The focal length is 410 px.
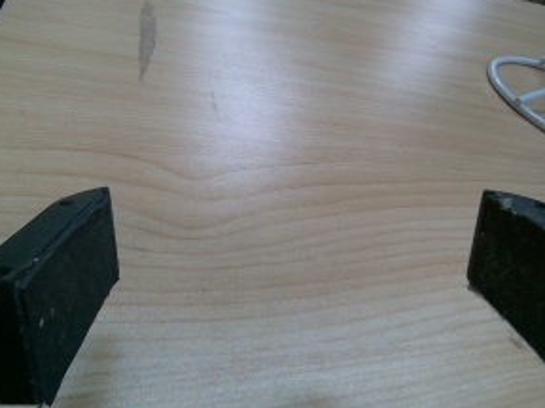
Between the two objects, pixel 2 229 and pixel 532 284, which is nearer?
pixel 532 284

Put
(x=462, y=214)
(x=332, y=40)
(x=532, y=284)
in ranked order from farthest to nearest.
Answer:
(x=332, y=40) > (x=462, y=214) > (x=532, y=284)

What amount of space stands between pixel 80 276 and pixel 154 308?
47mm

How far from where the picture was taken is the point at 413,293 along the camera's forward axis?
15.3cm

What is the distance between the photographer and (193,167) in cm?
16.6

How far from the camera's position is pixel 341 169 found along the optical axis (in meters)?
0.19

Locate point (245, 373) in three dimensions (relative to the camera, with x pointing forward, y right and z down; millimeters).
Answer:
(116, -8, 48)

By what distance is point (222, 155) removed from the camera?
175 mm

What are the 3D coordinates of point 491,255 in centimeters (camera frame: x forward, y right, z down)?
(9.4, 4.9, 1.2)

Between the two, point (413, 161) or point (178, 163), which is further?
point (413, 161)

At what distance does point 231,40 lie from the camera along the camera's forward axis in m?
0.25

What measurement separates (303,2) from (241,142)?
0.19 m

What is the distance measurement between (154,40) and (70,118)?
0.269 feet

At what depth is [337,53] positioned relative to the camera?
0.27 metres

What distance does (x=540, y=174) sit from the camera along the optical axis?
0.24m

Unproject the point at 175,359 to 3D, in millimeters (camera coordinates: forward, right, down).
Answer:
(113, -27, 44)

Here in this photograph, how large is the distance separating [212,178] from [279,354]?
74 millimetres

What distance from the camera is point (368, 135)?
216 mm

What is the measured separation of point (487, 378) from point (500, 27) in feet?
1.30

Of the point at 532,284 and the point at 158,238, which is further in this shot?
the point at 158,238

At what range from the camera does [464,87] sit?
29.2 cm

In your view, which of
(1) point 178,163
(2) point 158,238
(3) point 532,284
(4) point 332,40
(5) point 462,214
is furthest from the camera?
(4) point 332,40

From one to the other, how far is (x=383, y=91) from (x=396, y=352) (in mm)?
170
